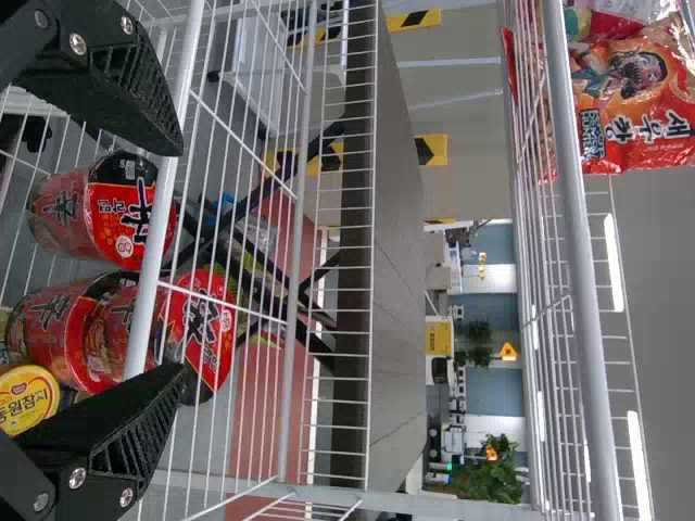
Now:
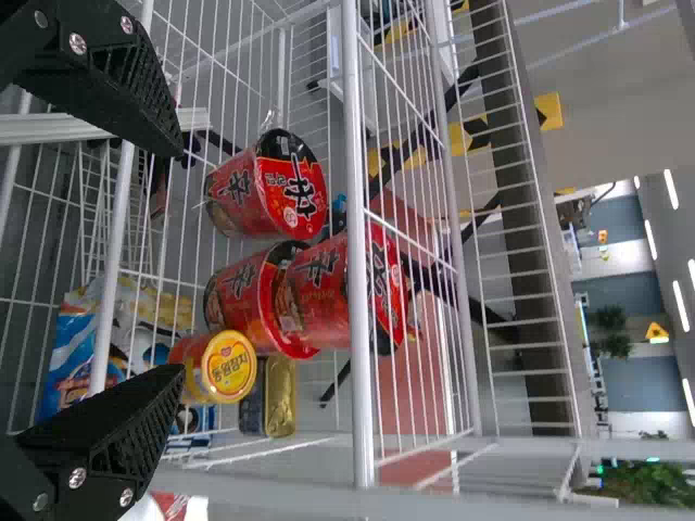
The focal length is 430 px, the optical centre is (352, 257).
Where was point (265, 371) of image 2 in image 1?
hidden
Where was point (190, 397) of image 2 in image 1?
hidden
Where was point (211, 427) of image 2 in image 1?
hidden
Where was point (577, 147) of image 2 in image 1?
[478, 181]
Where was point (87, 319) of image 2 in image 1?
out of view
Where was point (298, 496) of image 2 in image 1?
out of view
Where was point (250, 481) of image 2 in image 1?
out of view
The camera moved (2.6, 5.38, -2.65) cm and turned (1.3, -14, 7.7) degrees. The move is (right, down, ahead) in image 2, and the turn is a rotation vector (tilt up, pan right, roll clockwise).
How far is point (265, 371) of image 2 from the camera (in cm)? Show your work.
In image 1: hidden, so can't triangulate
Estimated depth ~ 52.8 cm
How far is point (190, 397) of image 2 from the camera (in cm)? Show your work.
In image 1: hidden, so can't triangulate
Estimated depth ~ 43.4 cm
